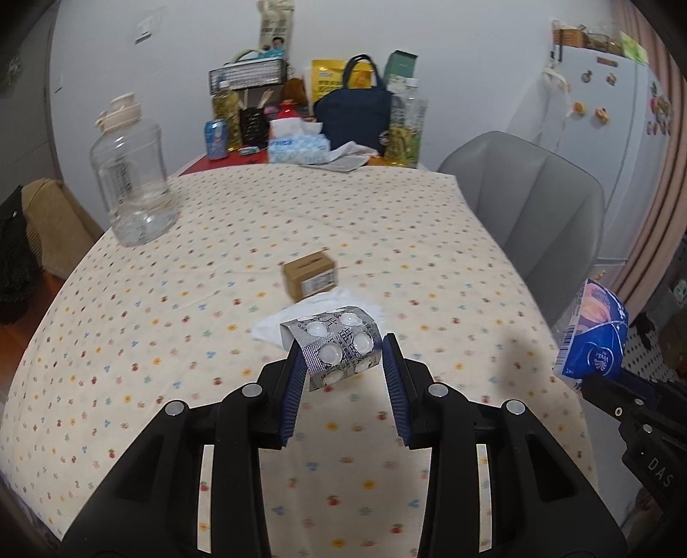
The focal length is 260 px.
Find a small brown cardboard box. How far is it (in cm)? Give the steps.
Position in the image: (308, 276)
Edge pixels: (303, 256), (317, 293)
Apparent size = √((317 - 303)² + (293 - 256)²) = 40 px
True size ≈ 3.7 cm
Distance = focal length · true size / apparent size = 260 · 3.7 / 40 = 24.1 cm
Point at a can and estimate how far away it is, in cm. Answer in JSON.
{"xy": [215, 128], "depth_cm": 56.3}
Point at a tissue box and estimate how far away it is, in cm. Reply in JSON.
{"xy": [299, 150], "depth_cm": 53.0}
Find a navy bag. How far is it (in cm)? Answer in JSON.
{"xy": [351, 115], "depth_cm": 58.7}
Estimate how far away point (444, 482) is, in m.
0.041
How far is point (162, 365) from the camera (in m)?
0.182
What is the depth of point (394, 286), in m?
0.277
